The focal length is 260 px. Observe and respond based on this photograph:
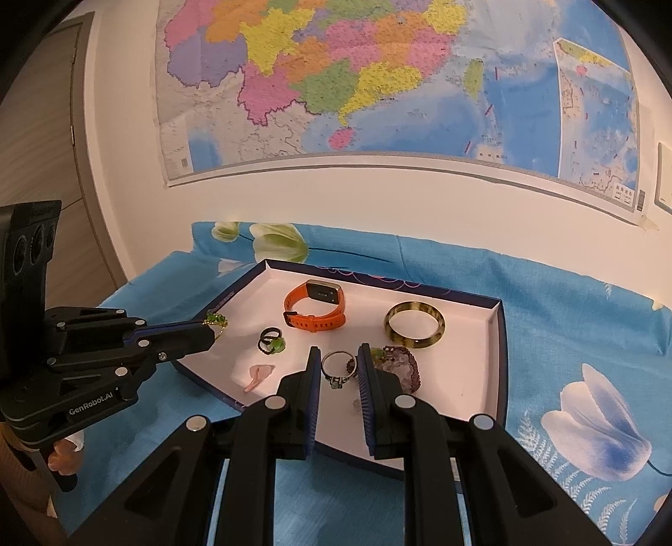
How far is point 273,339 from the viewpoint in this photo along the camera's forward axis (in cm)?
24.3

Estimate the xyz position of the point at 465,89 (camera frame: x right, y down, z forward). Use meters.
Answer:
(0.141, -0.220, 0.192)

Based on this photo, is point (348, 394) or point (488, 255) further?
point (488, 255)

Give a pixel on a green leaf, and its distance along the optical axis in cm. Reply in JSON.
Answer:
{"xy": [279, 346], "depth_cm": 23.8}

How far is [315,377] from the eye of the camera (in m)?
0.097

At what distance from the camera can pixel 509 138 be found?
20.1cm

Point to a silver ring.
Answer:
(338, 370)

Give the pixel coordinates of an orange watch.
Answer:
(315,311)

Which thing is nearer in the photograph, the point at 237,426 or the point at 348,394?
the point at 237,426

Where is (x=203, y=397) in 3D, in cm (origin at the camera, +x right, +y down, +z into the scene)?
(-12.3, 9.8, 19.9)

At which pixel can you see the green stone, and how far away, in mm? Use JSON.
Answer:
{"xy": [216, 319], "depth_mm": 158}

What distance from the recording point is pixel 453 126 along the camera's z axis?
0.739ft

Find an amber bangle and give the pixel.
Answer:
(414, 324)

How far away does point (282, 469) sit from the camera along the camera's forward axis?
0.147m

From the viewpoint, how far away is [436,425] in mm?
65

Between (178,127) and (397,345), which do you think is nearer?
(397,345)

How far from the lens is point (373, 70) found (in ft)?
0.725

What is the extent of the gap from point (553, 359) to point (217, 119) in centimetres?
59.9

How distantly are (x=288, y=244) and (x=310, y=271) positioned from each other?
0.111 meters

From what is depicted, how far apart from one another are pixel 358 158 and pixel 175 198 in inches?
19.67

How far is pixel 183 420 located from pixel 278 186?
1.150 feet

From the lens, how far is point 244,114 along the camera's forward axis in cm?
32.8
